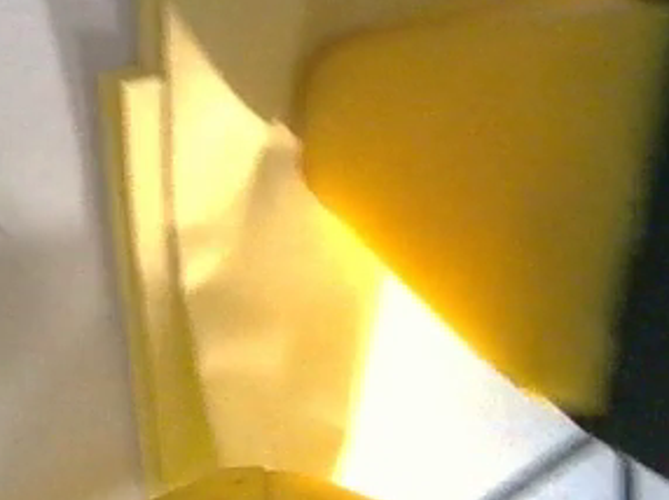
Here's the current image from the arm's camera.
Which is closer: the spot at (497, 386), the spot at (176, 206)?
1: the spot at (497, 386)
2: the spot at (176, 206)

2

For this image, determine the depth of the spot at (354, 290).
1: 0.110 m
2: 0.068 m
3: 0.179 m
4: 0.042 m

1

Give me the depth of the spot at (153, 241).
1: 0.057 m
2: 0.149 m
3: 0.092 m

3

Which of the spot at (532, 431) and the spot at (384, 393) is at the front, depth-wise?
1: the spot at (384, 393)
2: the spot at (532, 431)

1

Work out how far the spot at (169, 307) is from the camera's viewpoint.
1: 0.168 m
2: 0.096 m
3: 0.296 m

2

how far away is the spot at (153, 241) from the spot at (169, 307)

0.008 m

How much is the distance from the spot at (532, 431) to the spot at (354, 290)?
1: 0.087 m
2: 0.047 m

2

